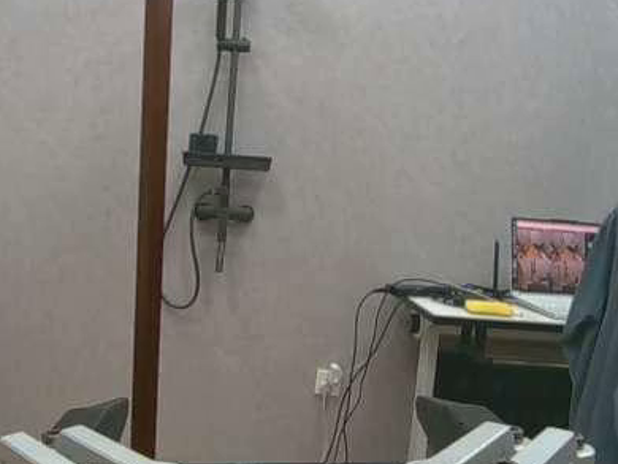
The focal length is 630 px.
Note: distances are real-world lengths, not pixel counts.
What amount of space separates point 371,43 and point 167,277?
3.319 ft

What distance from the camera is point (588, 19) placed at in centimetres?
214.0

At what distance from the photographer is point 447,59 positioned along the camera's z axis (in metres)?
2.100

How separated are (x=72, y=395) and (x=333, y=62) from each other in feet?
4.640

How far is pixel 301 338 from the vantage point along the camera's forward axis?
6.919ft

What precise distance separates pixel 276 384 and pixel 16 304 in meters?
0.921

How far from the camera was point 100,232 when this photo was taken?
2.013 m

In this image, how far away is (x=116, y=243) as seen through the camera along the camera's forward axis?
2.021 m

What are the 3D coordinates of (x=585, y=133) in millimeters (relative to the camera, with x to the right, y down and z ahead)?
(901, -319, 2165)

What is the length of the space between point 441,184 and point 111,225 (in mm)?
1098

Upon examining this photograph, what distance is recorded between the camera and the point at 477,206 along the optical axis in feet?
7.035

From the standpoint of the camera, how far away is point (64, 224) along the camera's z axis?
1.998 m

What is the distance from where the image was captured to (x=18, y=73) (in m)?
1.954

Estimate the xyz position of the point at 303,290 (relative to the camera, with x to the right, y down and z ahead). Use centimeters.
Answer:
(-2.1, 19.9, 209.9)

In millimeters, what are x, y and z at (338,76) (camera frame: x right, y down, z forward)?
(90, -500, 2066)

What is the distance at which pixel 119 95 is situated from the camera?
199.3 cm

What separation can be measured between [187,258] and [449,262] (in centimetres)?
87.5

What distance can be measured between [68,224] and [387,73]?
3.781ft
